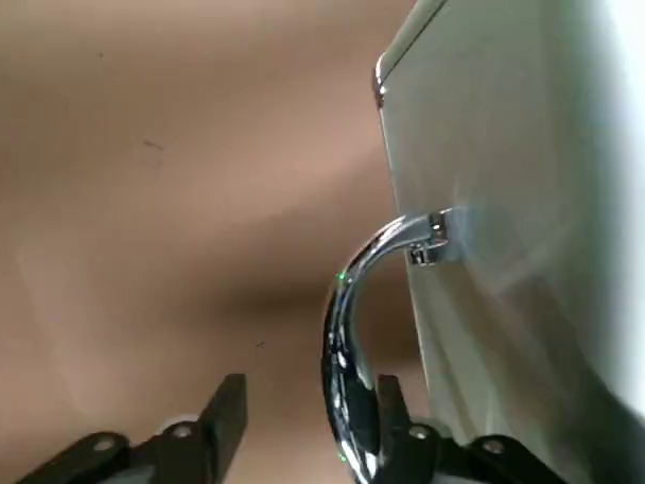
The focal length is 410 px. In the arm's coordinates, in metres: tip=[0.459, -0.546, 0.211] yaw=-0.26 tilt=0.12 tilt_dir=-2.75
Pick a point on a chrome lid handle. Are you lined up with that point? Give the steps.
Chrome lid handle: at (349, 339)
Spot straight below the gripper: (315, 386)
Error right in the image ≈ 0.014 m
Error up in the image ≈ 0.019 m
Image right, in the arm's axes = (cos(yaw), sin(yaw)) = (cos(-0.26), sin(-0.26)) = (0.966, -0.257)
Image up, in the arm's axes = (-sin(yaw), cos(yaw)) = (0.257, 0.966)
Move = error right · image right + error up · image up = 0.014 · (0.966, -0.257) + 0.019 · (0.257, 0.966) = (0.018, 0.015) m
New position = tip + move = (0.459, -0.546) + (0.018, 0.015) = (0.477, -0.531) m
Length of the move = √(0.018² + 0.015²) = 0.023 m
Lined up (within 0.02 m)? 0.023 ≥ 0.02, so no
